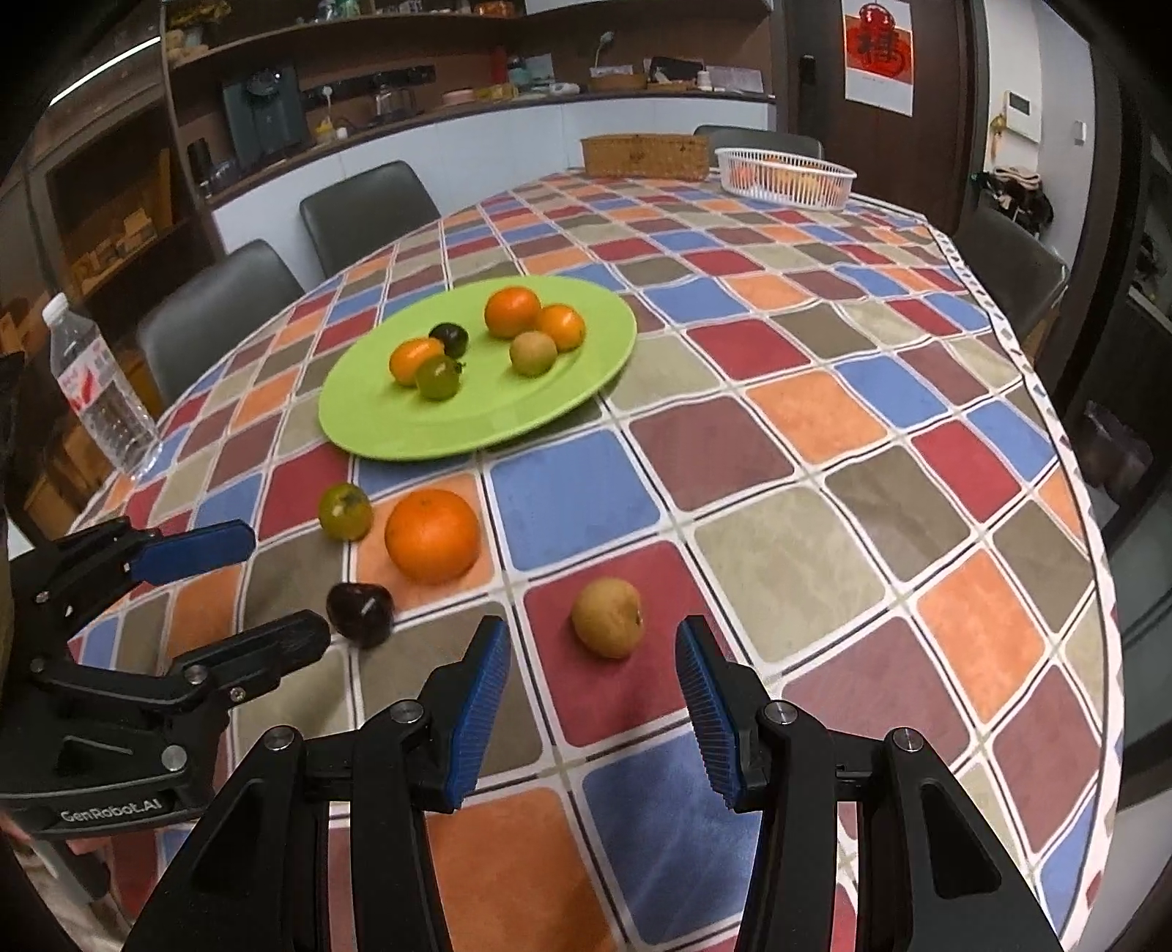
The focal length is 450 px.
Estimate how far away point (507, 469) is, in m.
0.226
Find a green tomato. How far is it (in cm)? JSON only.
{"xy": [345, 511], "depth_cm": 19.2}
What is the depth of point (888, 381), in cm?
25.1
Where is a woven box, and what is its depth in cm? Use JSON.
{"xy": [645, 156], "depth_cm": 70.6}
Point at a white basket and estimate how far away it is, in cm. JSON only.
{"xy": [786, 176], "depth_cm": 55.1}
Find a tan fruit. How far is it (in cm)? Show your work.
Location: (609, 617)
Opposite edges: (606, 576), (606, 660)
Size in the image = 660 - 576 = 84 px
Real size ~ 2.9 cm
Depth = focal length * real size / size in the image = 450 * 2.9 / 84 = 15.5 cm
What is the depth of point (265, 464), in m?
0.257
